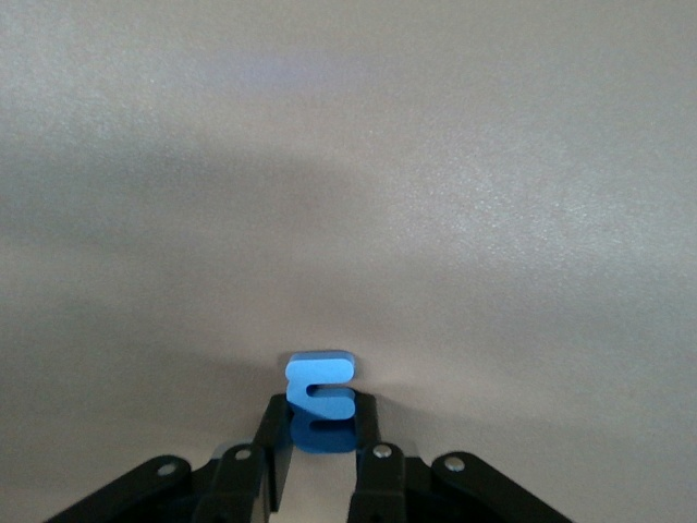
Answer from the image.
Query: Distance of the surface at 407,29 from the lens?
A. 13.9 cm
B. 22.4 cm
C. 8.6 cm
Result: A
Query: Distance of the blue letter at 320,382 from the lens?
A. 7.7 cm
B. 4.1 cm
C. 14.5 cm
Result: C
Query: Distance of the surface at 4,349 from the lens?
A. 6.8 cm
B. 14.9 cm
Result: B
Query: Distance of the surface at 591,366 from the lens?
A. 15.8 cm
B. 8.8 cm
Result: A
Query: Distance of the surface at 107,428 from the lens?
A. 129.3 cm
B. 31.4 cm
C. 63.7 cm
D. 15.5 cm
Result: D
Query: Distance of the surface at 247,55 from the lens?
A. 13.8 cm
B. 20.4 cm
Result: A
